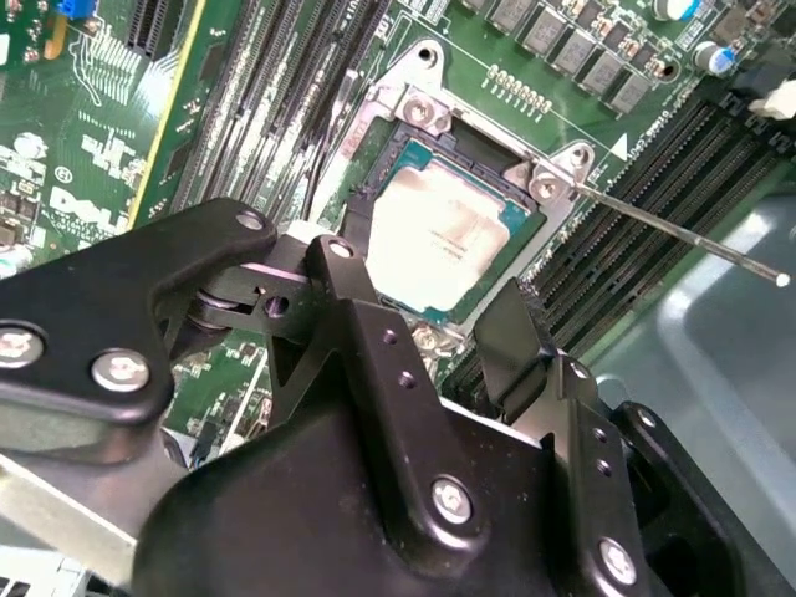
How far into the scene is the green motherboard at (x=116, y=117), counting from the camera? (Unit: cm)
14.7 cm
